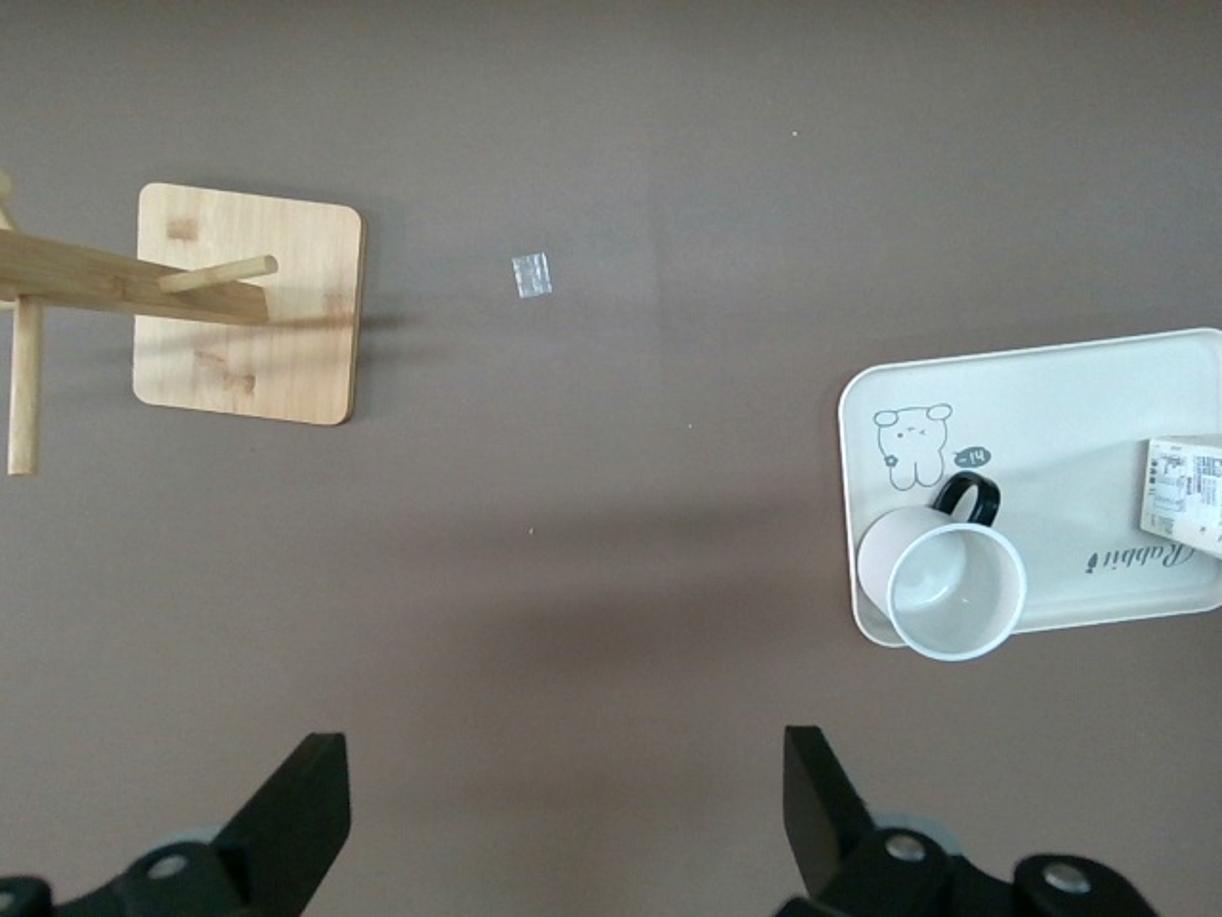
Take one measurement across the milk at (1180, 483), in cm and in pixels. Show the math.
True size ≈ 7.8 cm
Opposite edges: (1180, 438), (1180, 543)
Size in the image = 543 - 438 = 105 px
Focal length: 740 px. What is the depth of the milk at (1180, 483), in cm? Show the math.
Distance from the camera = focal length · true size / size in the image = 740 · 7.8 / 105 = 55.0 cm
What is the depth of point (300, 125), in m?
0.531
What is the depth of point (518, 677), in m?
0.586
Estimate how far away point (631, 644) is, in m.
0.583
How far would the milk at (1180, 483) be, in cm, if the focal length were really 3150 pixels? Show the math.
Distance from the camera = focal length · true size / size in the image = 3150 · 7.8 / 105 = 234.0 cm
